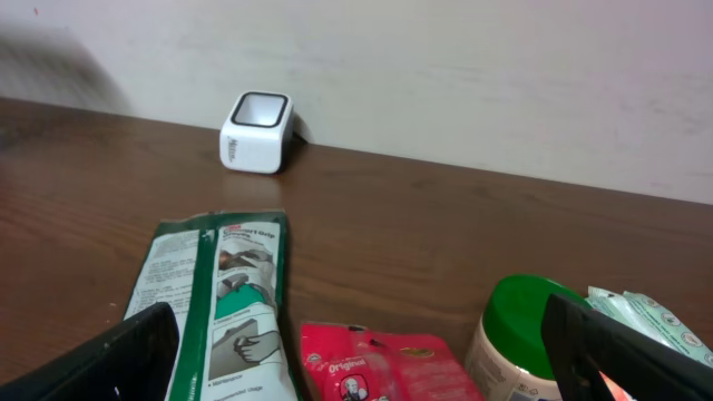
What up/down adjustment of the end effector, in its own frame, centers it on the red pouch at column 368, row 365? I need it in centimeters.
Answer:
down by 12.1 centimeters
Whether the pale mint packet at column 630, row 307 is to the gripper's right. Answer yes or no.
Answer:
yes
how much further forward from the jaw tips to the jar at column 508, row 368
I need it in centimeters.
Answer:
roughly 8.3 centimeters
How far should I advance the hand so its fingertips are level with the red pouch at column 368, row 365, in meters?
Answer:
roughly 0.093 meters
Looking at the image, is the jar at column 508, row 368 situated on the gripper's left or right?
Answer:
right
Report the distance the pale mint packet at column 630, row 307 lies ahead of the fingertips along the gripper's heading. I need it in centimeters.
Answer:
roughly 15.0 centimeters
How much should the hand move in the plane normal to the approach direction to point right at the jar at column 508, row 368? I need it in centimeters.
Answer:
right by 9.3 centimeters, down by 11.1 centimeters
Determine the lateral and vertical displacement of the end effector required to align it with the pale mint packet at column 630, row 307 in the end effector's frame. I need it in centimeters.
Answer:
right by 21.7 centimeters, down by 12.4 centimeters
